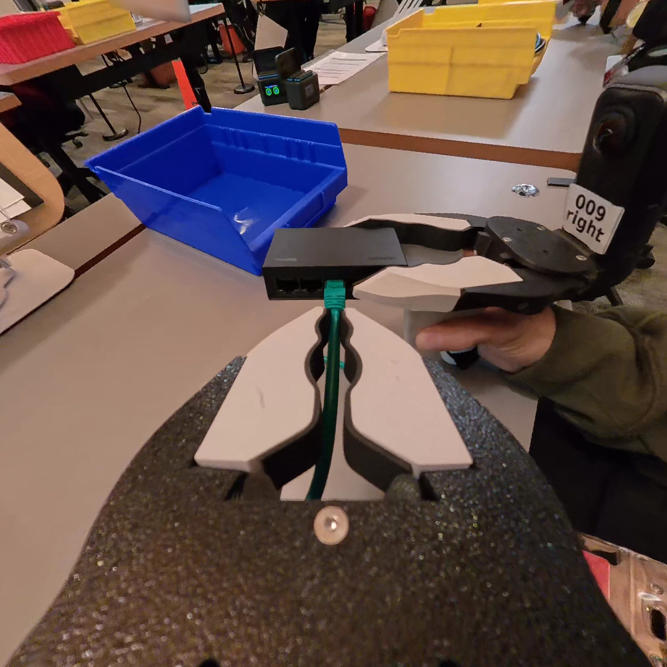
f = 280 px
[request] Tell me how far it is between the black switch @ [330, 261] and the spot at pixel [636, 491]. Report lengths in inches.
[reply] 11.7
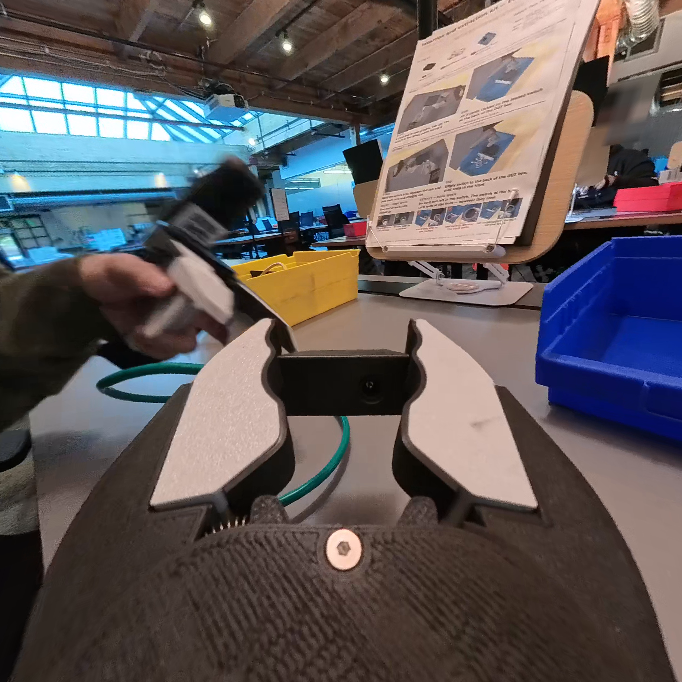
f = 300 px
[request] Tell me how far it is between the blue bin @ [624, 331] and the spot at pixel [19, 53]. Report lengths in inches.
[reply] 246.3
